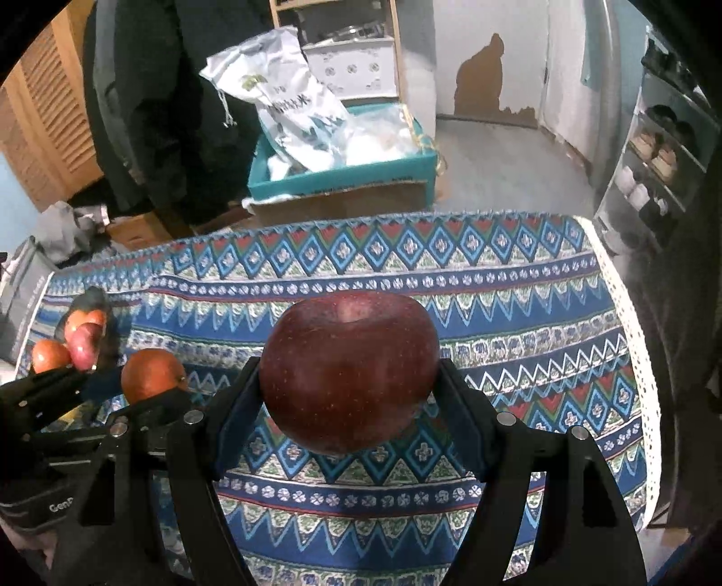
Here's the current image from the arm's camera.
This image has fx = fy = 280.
Given the spot at pixel x=166, y=166 and the spot at pixel x=427, y=445, return the one closer to the camera.
(A) the spot at pixel x=166, y=166
(B) the spot at pixel x=427, y=445

(B)

Given the spot at pixel x=560, y=182 and the spot at pixel x=450, y=248, return the one closer to the camera.
(A) the spot at pixel x=560, y=182
(B) the spot at pixel x=450, y=248

(B)

Given the spot at pixel x=313, y=60 and the spot at pixel x=519, y=113, return the one closer to the camera.
(A) the spot at pixel x=313, y=60
(B) the spot at pixel x=519, y=113

(A)

Could you estimate how far the spot at pixel x=358, y=100 is from the camera?
(A) 593mm
(B) 350mm

(A)

Distance of the spot at pixel x=166, y=166 relative to the spot at pixel x=427, y=445?
(A) 695mm
(B) 1315mm

(A)

what's the real distance the spot at pixel x=450, y=248 to the spot at pixel x=560, y=182
(A) 581mm
(B) 1146mm

(B)

